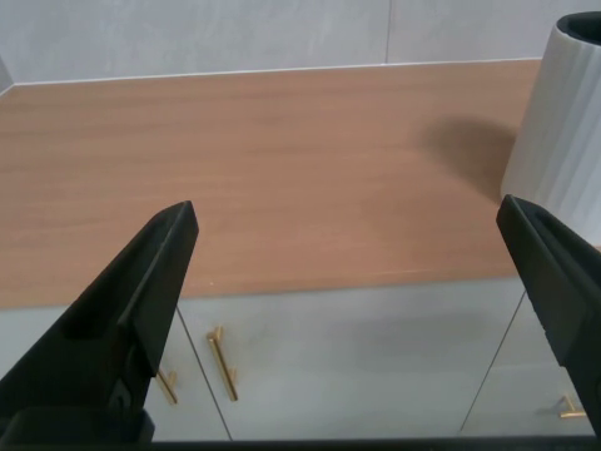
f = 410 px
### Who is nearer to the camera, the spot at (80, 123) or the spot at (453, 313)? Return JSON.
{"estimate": "spot at (453, 313)"}

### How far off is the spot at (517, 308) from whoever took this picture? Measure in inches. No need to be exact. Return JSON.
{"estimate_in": 18}

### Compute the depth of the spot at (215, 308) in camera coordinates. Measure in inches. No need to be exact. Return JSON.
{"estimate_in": 17}

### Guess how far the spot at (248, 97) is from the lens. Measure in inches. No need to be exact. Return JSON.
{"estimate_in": 29}

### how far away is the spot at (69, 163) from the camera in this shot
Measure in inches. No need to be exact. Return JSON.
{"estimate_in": 22}

